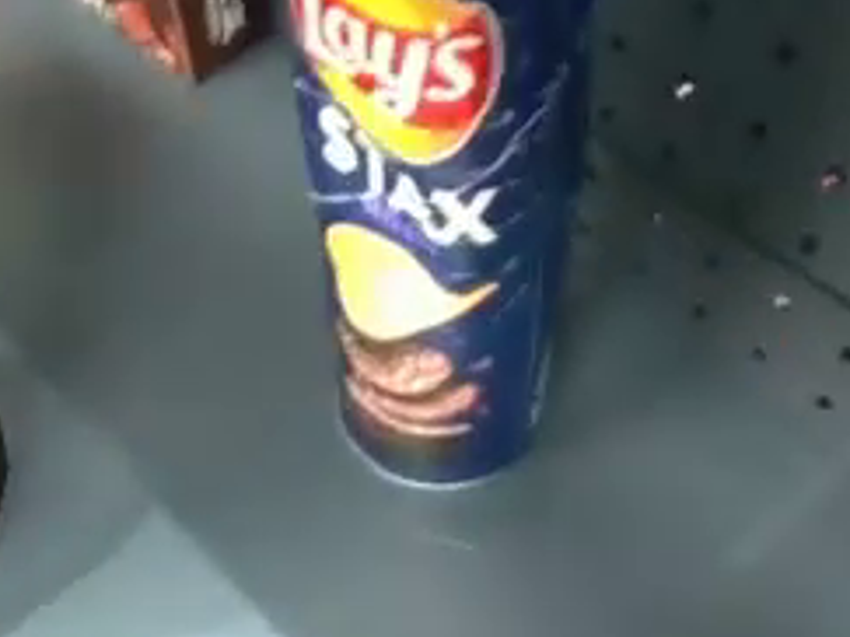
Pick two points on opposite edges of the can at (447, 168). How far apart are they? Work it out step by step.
True size: about 6.1 cm
Edge pixels: (309, 168), (578, 168)
Size in the image = 578 - 309 = 269 px
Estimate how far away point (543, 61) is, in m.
0.23
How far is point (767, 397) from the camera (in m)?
0.35
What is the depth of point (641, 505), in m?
0.36
